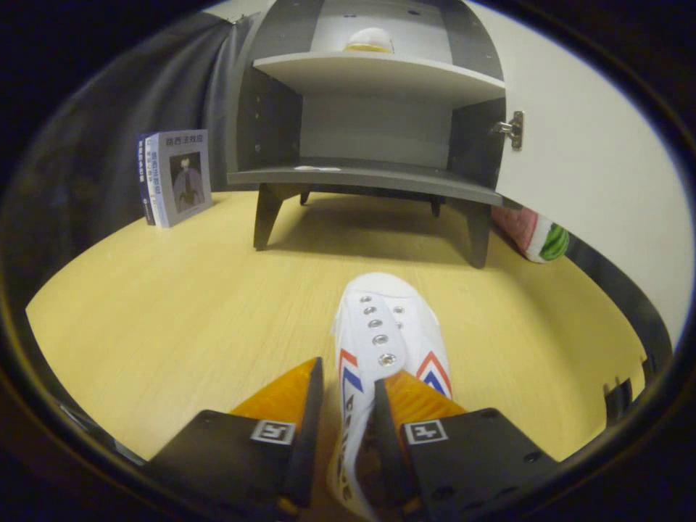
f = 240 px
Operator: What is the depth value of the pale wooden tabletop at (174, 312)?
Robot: 8.1 in
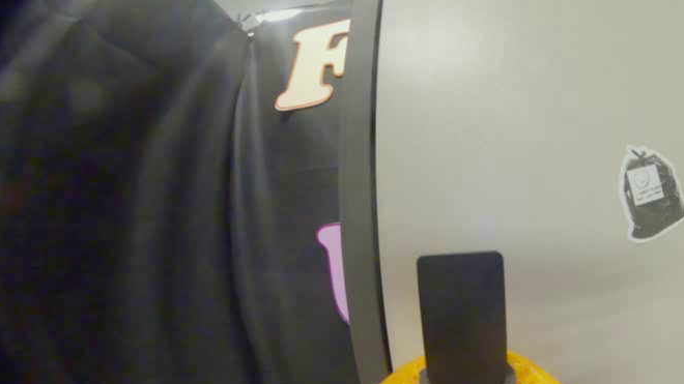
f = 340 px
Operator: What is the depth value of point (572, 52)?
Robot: 5.1 in
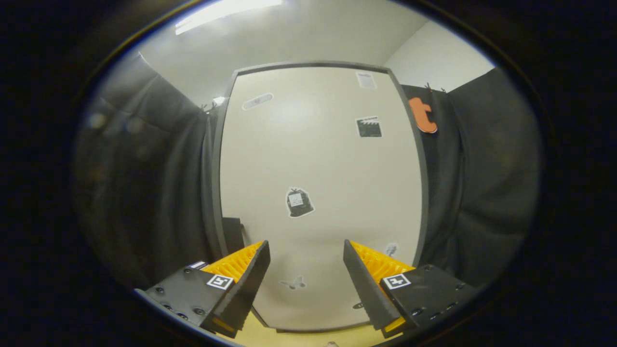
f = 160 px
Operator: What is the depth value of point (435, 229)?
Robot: 25.3 in
